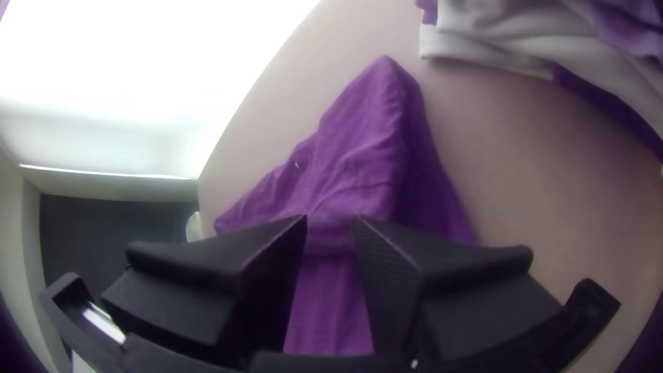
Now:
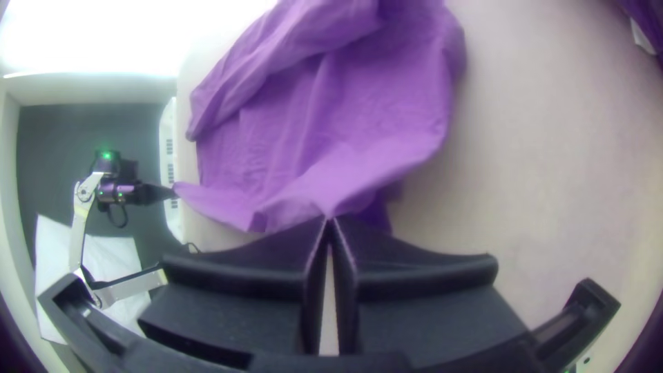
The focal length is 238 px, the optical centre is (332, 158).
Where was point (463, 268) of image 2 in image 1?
on the gripper
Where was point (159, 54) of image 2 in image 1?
[175, 164]
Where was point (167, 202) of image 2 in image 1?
hidden
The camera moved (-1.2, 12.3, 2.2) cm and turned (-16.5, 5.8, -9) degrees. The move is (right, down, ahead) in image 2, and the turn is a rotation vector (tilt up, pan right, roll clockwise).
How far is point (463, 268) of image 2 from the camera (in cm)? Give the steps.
Match in image 1: it moves with the camera, so can't triangulate
Depth by eye ≈ 3.9 cm
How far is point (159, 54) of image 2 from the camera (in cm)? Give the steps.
Match in image 1: (175, 164)
Lens distortion: too large to triangulate
Depth by eye ≈ 77.0 cm
